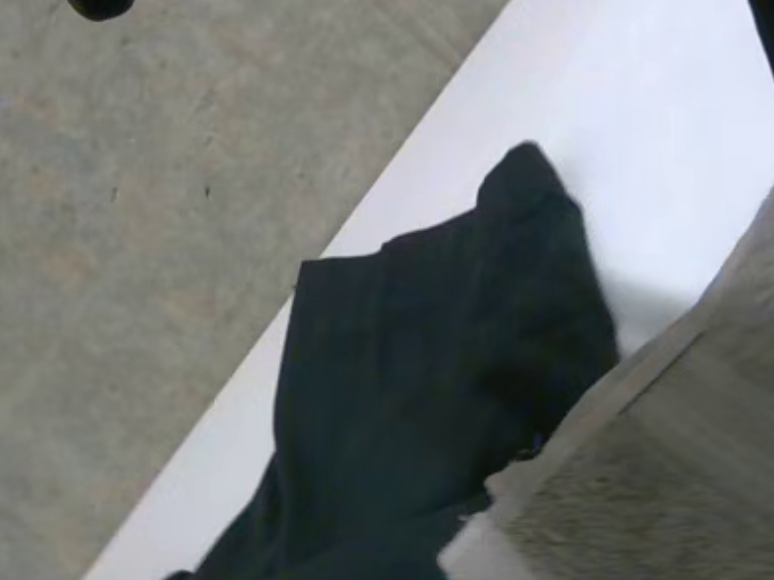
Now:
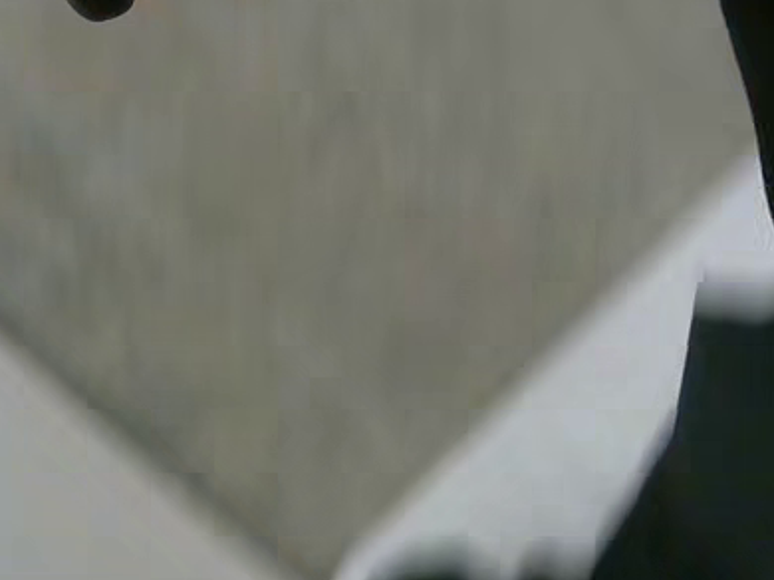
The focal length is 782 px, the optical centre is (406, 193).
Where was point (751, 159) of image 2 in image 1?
[418, 128]
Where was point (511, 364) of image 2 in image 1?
[204, 377]
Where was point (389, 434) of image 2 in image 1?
[80, 477]
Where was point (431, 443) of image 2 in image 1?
[131, 478]
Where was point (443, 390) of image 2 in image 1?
[133, 419]
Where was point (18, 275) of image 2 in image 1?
out of view
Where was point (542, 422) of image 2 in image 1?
[225, 433]
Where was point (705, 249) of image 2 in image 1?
[370, 225]
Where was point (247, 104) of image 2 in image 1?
out of view
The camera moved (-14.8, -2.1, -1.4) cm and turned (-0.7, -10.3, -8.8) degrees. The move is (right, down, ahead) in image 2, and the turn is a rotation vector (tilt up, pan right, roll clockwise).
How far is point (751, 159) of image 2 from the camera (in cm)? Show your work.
Same point in image 1: (418, 128)
Lens distortion: small
Without the rotation = (418, 128) rotated by (0.7, 10.3, 8.8) degrees = (571, 131)
Parallax in x = 571 - 751 = -180 px
Pixels from centre = 571 - 406 = 165 px
Depth = (focal length * move right - pixels from centre * move ahead) / parallax = (782 * (-14.8) - 165 * (-1.4)) / (-180) = (-11573.6 - (-231)) / (-180) = -11342.6 / (-180) = 63.0 cm
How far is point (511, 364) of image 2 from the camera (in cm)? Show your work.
Same point in image 1: (204, 377)
Lens distortion: small
Without the rotation = (204, 377) rotated by (0.7, 10.3, 8.8) degrees = (325, 340)
Parallax in x = 325 - 511 = -186 px
Pixels from centre = 325 - 406 = -81 px
Depth = (focal length * move right - pixels from centre * move ahead) / parallax = (782 * (-14.8) - (-81) * (-1.4)) / (-186) = (-11573.6 - 113.4) / (-186) = -11687 / (-186) = 62.8 cm
